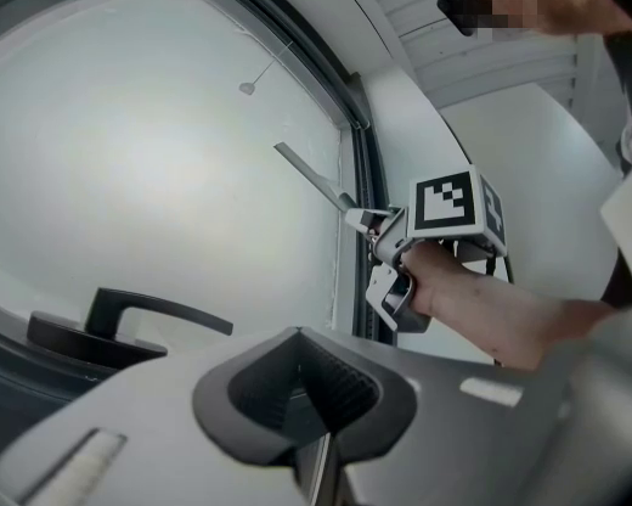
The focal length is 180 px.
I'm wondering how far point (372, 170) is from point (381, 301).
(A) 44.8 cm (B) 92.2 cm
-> (A) 44.8 cm
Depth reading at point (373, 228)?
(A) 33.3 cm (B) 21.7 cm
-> (B) 21.7 cm
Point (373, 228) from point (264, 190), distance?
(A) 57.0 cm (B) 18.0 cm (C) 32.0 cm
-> (B) 18.0 cm
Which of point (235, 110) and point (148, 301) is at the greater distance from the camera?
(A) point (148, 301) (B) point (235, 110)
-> (B) point (235, 110)
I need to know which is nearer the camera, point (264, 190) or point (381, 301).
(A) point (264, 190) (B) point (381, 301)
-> (B) point (381, 301)
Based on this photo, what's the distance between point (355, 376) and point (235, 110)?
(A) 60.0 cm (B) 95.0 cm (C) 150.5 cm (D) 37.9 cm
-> (D) 37.9 cm
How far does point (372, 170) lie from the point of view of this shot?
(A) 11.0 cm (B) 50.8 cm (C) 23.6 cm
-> (B) 50.8 cm
